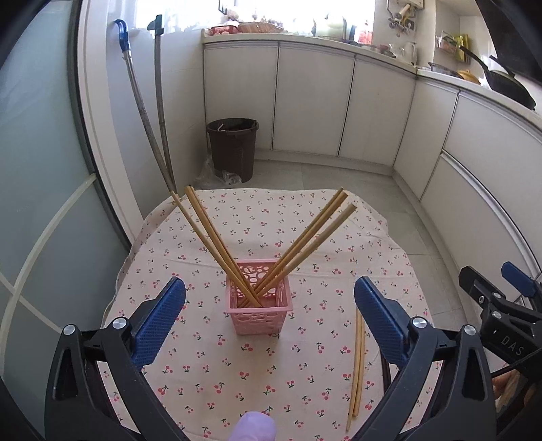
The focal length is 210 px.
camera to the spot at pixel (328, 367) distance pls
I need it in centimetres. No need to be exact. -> 25 cm
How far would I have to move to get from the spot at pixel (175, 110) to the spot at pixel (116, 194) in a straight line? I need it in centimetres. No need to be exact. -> 57 cm
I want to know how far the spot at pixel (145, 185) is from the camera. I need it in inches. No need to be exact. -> 23 in
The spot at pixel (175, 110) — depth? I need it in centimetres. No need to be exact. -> 72 cm
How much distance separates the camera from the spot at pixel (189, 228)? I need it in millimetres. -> 446 mm
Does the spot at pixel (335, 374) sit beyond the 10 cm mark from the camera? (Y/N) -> Y
